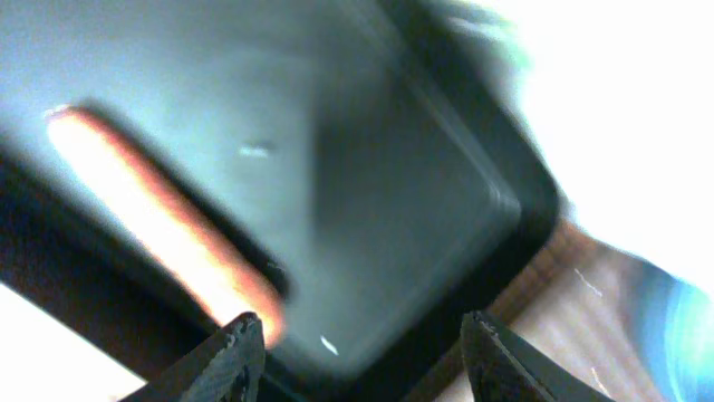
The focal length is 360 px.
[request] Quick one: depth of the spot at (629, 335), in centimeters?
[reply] 27.2 centimeters.
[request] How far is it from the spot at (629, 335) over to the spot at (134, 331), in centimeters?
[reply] 33.2 centimeters.
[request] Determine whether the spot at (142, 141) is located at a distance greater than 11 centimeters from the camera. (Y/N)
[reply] Y.
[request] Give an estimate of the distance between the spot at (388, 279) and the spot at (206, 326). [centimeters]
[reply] 10.1 centimeters.
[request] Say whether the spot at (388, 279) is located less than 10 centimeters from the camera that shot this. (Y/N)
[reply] N.
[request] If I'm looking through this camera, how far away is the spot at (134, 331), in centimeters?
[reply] 17.7 centimeters.
